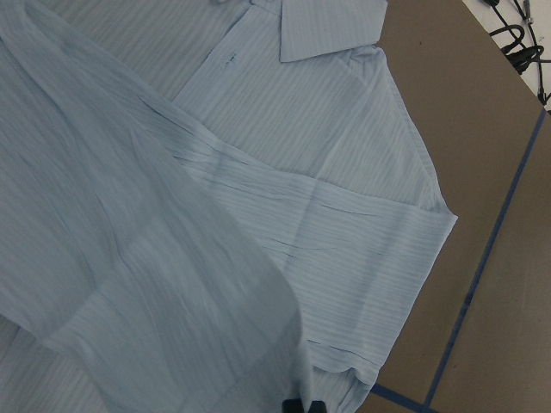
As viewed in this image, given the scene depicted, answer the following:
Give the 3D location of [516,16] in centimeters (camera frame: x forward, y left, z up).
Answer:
(64.4, -38.9, 31.1)

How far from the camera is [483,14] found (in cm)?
60.0

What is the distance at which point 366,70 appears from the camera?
1.204ft

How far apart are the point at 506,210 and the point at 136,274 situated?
0.442 meters

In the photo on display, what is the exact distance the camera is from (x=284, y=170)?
0.334 meters

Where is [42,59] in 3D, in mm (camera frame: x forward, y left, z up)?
(246, 144, 92)

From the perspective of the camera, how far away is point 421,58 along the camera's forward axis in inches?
16.01

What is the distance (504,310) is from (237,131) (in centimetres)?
40.7

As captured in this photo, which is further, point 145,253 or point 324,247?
point 324,247

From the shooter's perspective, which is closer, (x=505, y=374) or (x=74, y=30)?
(x=74, y=30)

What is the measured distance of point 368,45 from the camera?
0.362 metres

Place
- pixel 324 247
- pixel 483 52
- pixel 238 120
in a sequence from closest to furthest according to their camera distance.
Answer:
pixel 238 120 → pixel 324 247 → pixel 483 52

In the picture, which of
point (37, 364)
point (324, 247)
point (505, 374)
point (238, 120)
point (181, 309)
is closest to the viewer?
point (181, 309)

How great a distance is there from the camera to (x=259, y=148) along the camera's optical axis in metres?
0.322

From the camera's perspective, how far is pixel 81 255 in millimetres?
249

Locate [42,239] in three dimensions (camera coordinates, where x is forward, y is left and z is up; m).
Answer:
(0.247, 0.144, -0.019)

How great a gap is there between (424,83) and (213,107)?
23.2 cm

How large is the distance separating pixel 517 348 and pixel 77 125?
558mm

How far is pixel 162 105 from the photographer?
11.12 inches

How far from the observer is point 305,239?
1.131 feet

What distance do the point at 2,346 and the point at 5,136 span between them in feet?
0.418

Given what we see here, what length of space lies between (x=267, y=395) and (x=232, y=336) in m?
0.034
